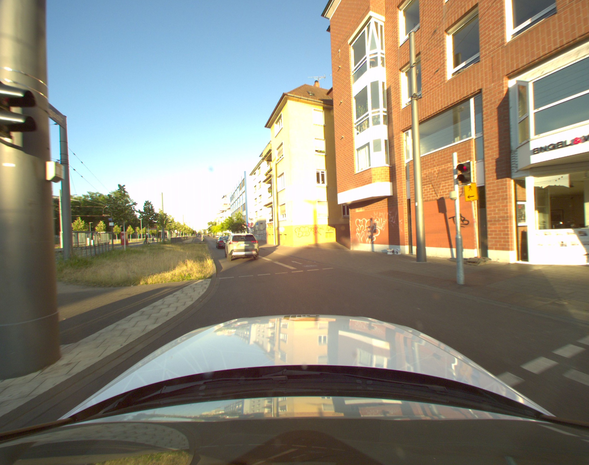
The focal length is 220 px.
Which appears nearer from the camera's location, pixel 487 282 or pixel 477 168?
pixel 487 282

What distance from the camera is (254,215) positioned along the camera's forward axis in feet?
164

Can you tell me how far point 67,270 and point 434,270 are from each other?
16.2 metres

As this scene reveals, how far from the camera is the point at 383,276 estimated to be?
726 centimetres

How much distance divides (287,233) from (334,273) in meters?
15.8

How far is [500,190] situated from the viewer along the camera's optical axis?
26.1 feet

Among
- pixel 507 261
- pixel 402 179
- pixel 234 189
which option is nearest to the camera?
pixel 507 261

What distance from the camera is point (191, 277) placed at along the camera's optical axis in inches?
310

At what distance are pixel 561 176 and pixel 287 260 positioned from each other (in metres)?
11.8

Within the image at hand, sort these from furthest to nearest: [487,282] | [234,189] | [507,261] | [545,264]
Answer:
1. [234,189]
2. [507,261]
3. [545,264]
4. [487,282]

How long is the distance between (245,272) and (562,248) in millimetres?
10964

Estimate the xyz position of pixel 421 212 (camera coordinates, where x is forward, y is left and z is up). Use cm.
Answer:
(1038, -580, 85)

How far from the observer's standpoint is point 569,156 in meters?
6.34

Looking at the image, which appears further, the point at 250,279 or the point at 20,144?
the point at 250,279

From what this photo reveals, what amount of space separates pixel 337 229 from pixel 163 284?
63.2 feet

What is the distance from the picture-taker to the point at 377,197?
13476 mm

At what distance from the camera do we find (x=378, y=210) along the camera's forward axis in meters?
13.5

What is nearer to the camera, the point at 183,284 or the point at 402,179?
the point at 183,284

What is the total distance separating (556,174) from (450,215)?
3.36m

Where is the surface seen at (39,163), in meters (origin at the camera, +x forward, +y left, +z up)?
(2.67, 3.14, 0.81)

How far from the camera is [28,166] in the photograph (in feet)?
8.39

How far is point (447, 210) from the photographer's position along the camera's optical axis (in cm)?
969

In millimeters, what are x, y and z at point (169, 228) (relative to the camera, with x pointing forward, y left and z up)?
(47575, 27814, 678)
